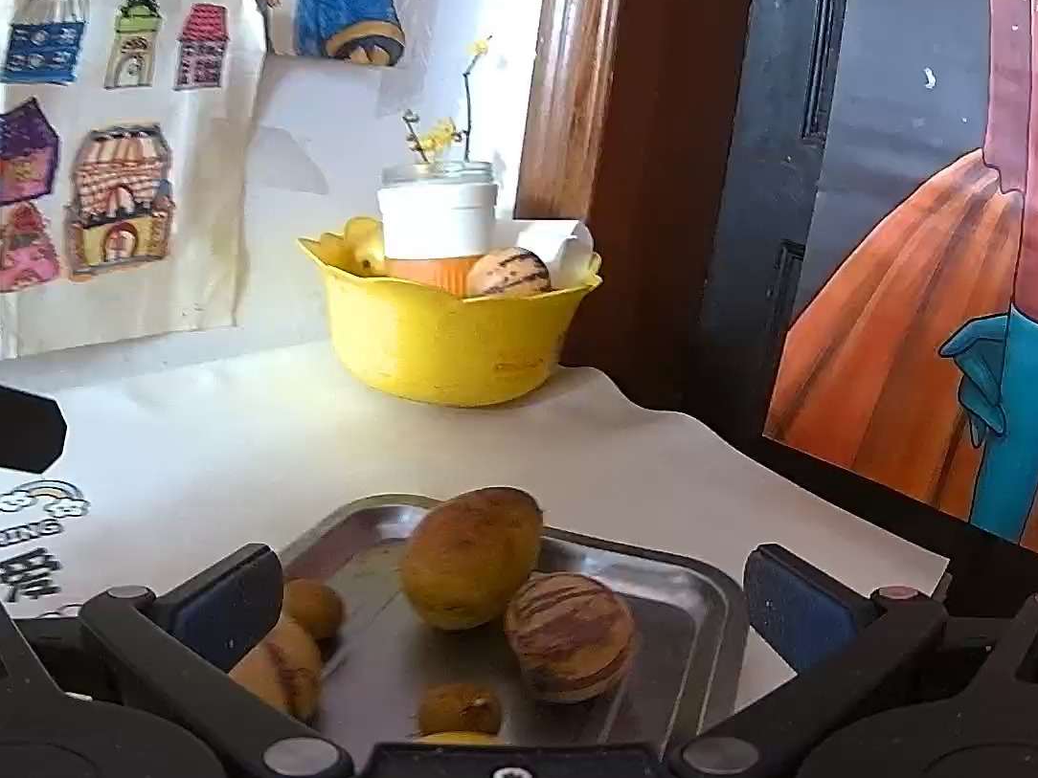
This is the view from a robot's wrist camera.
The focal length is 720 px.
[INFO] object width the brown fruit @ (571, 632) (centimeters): 4
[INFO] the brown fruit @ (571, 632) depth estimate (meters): 0.23
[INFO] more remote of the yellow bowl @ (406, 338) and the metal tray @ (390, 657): yellow bowl
